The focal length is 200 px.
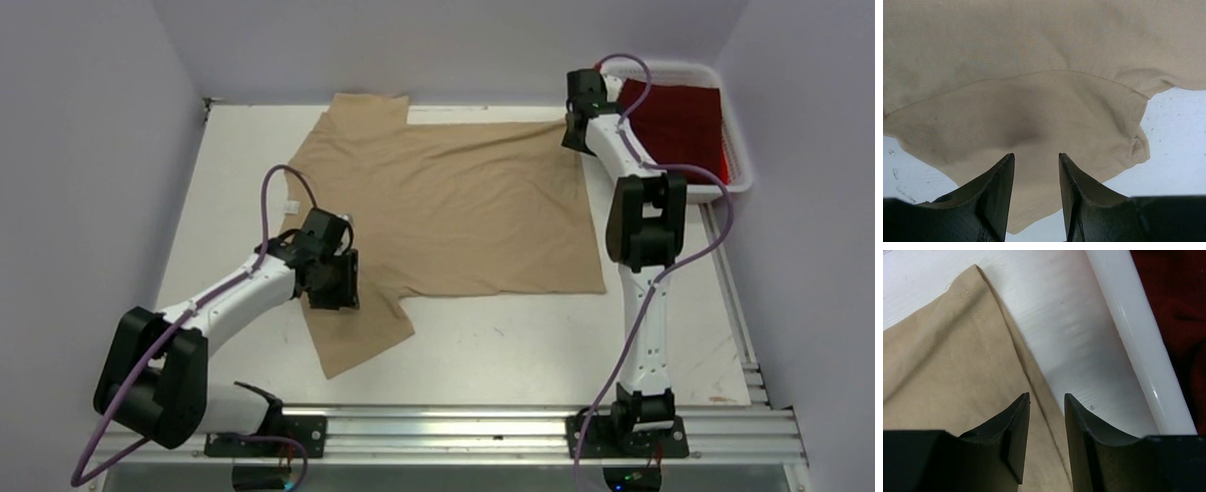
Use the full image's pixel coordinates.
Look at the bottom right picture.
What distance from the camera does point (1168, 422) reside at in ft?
0.256

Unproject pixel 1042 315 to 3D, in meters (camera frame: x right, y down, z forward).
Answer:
(-0.005, -0.050, 0.169)

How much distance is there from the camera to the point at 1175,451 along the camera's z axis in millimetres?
32

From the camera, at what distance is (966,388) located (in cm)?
17.4

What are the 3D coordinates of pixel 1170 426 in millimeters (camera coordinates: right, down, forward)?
(49, 21, 79)

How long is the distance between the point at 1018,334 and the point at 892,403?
4.98 inches

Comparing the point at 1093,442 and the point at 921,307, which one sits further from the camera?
the point at 921,307

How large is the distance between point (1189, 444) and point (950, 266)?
193mm

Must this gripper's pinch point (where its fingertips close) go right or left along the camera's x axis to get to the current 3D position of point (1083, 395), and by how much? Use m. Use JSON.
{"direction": "right", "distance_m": 0.033}

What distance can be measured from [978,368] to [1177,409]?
0.148 metres

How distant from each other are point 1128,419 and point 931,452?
0.609 feet

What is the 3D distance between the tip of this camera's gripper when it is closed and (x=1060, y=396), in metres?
0.034

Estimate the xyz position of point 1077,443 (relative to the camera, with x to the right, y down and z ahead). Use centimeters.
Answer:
(1.2, 2.9, 8.4)

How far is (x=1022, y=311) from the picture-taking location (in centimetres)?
16.8

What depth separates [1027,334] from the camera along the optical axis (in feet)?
0.560

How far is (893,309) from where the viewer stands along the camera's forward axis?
16.2 centimetres

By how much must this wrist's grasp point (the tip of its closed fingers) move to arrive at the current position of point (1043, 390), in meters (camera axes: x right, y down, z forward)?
(-0.003, -0.003, 0.029)

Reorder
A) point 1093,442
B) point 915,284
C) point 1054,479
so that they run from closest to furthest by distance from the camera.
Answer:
point 1093,442
point 915,284
point 1054,479

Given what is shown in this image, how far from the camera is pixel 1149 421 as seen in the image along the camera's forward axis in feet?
0.620

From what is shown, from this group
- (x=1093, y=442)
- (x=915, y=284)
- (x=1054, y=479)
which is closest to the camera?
(x=1093, y=442)

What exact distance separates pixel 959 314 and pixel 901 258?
62mm

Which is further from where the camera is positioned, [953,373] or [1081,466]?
[953,373]

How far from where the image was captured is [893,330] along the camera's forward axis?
16.3 cm

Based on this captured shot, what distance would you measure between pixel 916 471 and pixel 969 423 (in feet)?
0.524

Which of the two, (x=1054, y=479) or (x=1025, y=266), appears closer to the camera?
(x=1025, y=266)

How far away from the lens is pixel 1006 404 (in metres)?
0.178

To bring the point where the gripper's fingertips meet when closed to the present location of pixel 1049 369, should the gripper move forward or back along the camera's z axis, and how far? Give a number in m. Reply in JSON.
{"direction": "forward", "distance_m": 0.027}
